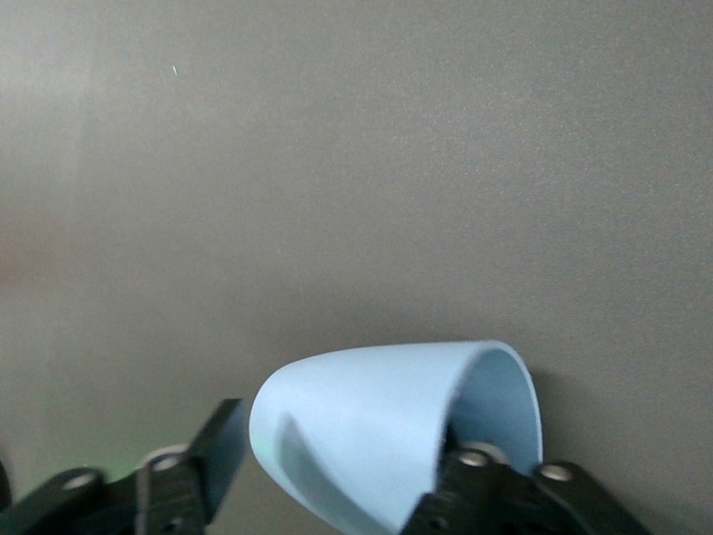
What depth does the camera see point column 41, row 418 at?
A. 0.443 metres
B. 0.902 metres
A
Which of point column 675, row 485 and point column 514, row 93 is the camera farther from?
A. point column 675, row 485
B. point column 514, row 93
B
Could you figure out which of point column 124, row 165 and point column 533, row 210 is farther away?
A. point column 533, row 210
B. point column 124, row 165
B
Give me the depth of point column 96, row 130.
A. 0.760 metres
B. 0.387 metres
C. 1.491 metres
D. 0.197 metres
B
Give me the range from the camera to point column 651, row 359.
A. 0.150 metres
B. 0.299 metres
A
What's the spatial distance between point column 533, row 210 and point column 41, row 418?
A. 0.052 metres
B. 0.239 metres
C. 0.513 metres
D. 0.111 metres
C
